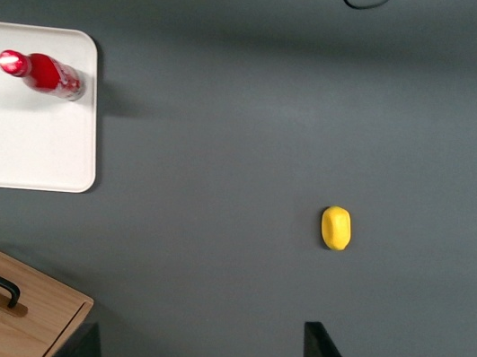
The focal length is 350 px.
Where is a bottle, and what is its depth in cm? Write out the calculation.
Position in the image: (47, 75)
Opposite edges: (33, 89), (49, 57)
Size in the image = sqrt((49 - 33)^2 + (89 - 57)^2) = 36 px
Actual size ≈ 4.8 cm
Depth = focal length * actual size / size in the image = 350 * 4.8 / 36 = 46.7 cm
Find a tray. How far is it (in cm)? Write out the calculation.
Position in the image: (1, 134)
Opposite edges: (5, 186), (16, 24)
Size in the image = sqrt((16 - 5)^2 + (186 - 24)^2) = 162 px
Actual size ≈ 26.9 cm
Depth = focal length * actual size / size in the image = 350 * 26.9 / 162 = 58.1 cm
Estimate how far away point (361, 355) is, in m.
0.72
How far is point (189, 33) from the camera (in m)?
0.57
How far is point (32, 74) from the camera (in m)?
0.43
